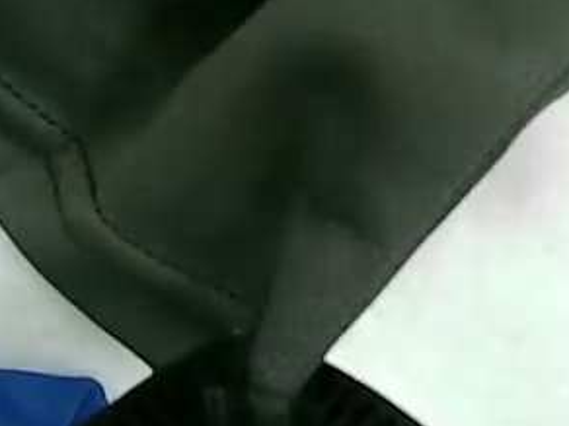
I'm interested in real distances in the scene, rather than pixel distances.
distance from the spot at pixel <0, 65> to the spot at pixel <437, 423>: 4.1 inches
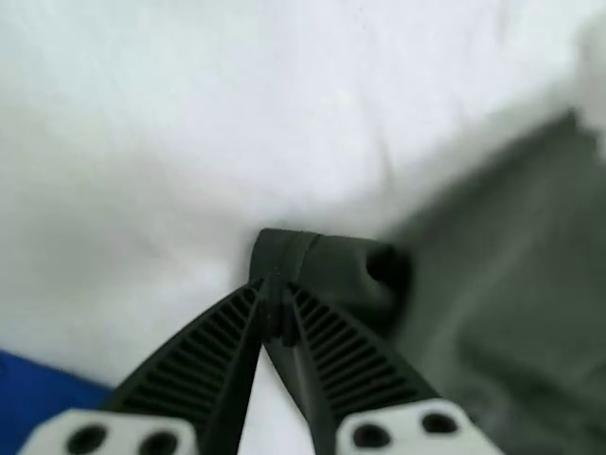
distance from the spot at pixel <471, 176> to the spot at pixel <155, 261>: 4.1 inches
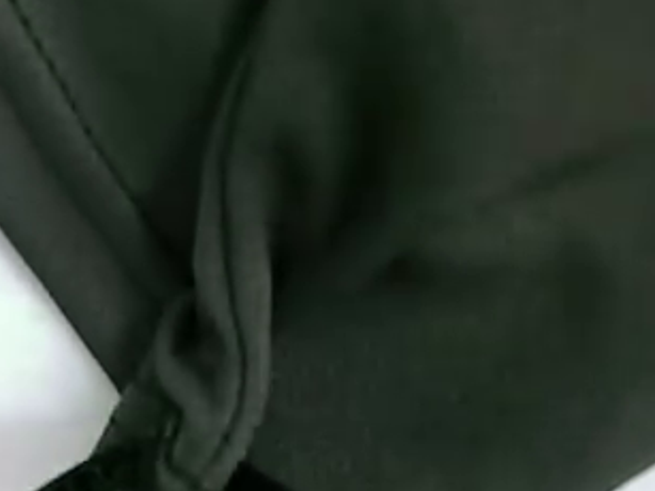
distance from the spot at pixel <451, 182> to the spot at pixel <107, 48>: 1.8 inches
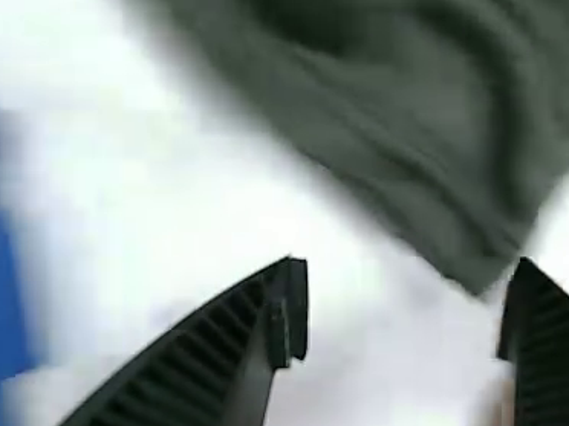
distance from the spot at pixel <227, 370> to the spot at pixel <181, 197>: 4.1 inches
